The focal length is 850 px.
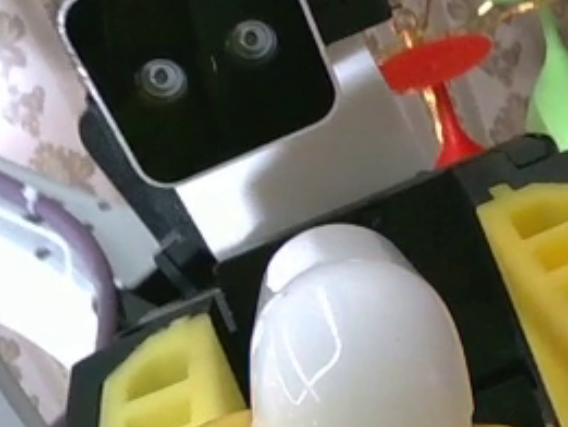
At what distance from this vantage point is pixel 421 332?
77mm

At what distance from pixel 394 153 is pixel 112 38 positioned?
0.212 feet

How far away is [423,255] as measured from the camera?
152mm

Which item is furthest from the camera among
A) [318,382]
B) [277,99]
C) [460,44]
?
[460,44]

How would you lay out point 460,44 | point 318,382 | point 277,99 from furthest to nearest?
point 460,44 → point 277,99 → point 318,382

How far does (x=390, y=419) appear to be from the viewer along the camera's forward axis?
7.4 cm

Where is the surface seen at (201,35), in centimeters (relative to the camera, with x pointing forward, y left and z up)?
(15.4, 1.5, 3.2)

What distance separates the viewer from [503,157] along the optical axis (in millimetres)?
165

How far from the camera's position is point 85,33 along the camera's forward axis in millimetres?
151

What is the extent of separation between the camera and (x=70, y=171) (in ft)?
2.603

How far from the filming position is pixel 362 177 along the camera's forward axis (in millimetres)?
179

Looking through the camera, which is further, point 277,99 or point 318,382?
point 277,99

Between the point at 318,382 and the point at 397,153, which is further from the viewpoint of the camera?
the point at 397,153

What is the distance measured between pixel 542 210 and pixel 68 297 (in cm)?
23.4

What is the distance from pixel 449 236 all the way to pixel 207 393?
52 millimetres

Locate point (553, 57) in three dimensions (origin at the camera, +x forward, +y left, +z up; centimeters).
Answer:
(57.4, -18.8, 10.8)

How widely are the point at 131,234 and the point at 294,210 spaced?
0.166 m

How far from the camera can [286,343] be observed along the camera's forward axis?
77mm

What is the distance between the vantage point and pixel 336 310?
7.7 centimetres

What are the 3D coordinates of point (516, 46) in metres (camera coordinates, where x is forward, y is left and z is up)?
(0.802, -0.226, 0.162)

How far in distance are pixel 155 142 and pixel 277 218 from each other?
1.22 inches

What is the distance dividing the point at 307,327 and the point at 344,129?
102 millimetres
